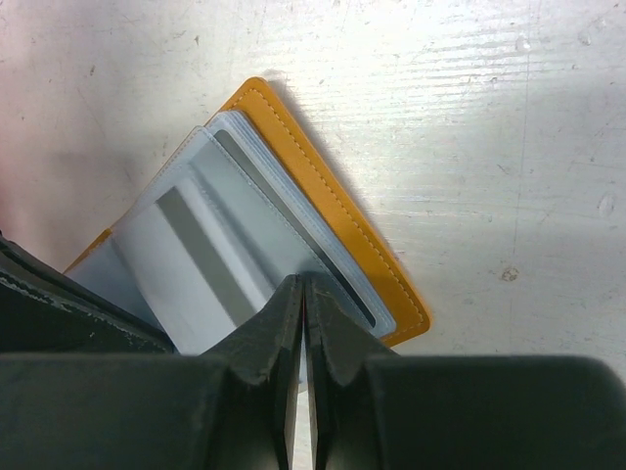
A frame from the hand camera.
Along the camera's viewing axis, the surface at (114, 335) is 16.3 cm out.
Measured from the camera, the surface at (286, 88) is 14.4 cm away.
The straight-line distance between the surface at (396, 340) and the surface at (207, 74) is 11.7 cm.
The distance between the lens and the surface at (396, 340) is 14.9 cm.
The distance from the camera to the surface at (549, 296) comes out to 12.9 cm.
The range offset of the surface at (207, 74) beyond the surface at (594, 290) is 3.0 cm.
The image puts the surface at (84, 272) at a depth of 18.8 cm.
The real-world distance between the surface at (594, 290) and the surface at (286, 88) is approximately 11.5 cm.
